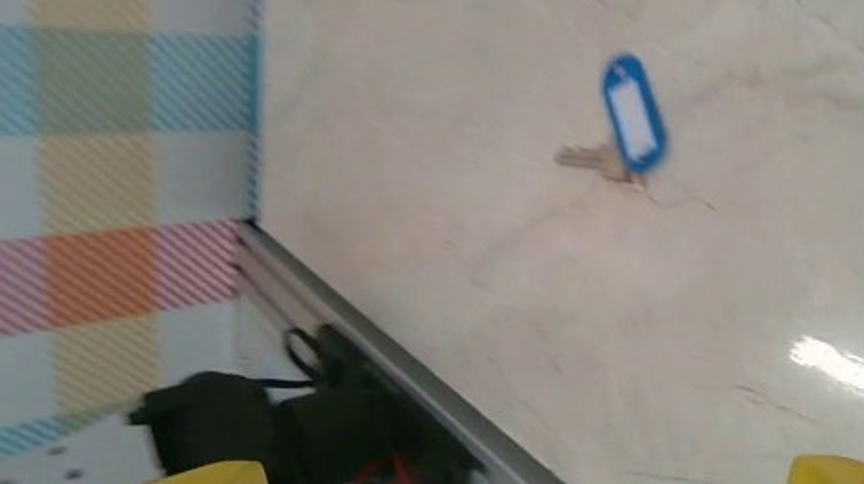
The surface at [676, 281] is 0.0 centimeters above the work surface.
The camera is 22.3 centimeters above the work surface.
